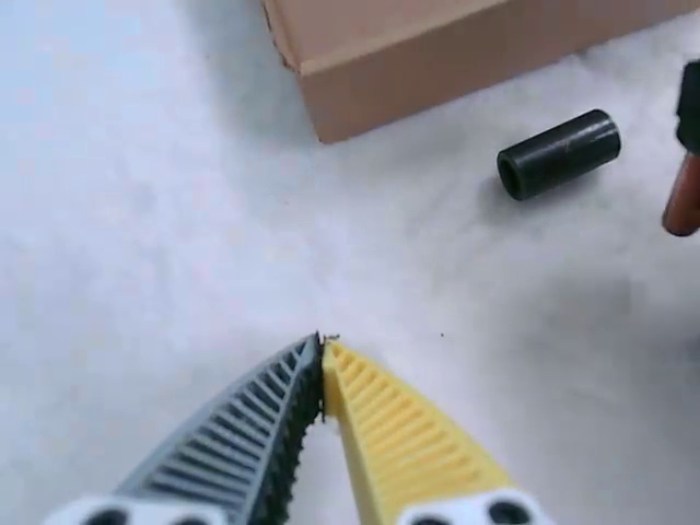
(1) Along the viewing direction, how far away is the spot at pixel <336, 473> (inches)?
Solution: 5.9 inches
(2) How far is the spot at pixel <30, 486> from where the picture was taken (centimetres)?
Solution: 16.4 centimetres
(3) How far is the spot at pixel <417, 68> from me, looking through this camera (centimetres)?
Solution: 16.2 centimetres
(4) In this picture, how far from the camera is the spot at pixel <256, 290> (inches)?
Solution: 6.9 inches
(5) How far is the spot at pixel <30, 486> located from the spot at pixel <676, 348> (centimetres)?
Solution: 21.0 centimetres
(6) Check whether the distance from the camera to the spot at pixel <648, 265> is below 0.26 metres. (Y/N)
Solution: Y
